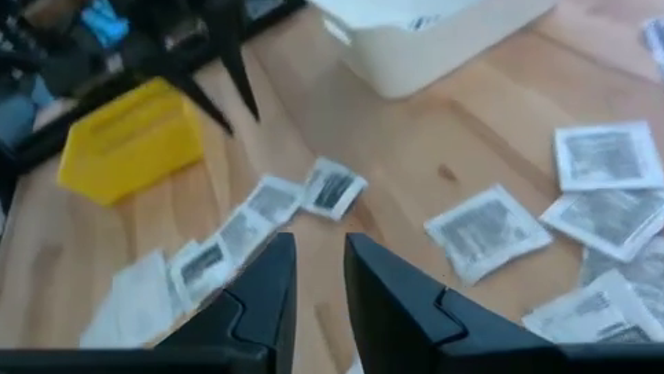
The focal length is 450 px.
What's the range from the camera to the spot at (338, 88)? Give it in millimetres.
That's 444 mm.

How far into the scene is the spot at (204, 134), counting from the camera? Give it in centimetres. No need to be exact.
Maybe 48 cm.

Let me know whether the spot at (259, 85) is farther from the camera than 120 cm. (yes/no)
No

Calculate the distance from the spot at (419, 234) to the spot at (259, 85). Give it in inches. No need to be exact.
Close to 11 in.

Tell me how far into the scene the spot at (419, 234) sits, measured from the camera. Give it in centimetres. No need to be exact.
Somewhere near 30 cm.

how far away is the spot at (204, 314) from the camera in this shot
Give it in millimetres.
It's about 66 mm away.

